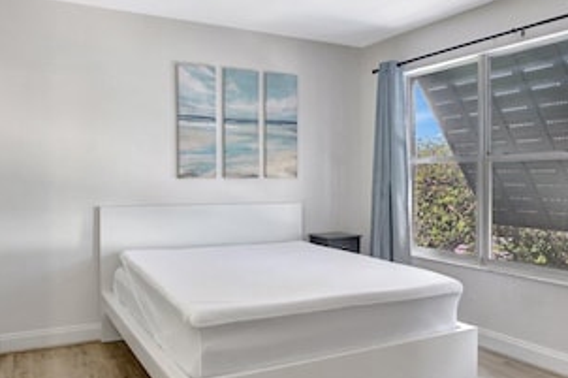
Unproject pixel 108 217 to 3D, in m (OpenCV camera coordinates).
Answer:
(-1.28, 0.21, 4.22)

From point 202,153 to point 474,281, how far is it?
238cm

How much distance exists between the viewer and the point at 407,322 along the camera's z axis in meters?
2.78

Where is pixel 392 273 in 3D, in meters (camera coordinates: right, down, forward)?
(0.64, 0.49, 3.12)

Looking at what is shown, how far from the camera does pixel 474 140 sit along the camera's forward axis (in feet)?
13.5

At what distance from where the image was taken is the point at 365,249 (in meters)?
5.15

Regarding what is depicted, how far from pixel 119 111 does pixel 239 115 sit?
3.13ft

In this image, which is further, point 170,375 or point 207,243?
point 207,243

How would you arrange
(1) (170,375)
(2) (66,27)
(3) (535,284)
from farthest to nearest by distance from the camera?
(2) (66,27)
(3) (535,284)
(1) (170,375)

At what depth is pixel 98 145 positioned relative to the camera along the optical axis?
426cm

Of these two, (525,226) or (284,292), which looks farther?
(525,226)

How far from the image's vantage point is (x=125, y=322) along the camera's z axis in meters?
3.34

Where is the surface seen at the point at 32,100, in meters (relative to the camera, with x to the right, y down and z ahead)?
(-1.74, -0.62, 4.07)

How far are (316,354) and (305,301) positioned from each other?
0.27 metres

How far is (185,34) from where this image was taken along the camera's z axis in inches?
178

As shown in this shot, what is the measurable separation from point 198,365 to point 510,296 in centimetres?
232

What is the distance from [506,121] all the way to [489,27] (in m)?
0.69

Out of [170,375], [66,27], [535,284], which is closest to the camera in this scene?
[170,375]

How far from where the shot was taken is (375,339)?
268 centimetres

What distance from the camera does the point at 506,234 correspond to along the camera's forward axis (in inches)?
151

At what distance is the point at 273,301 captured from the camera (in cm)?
245

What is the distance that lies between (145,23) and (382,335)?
3058 millimetres

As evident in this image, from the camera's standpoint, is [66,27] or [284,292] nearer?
[284,292]
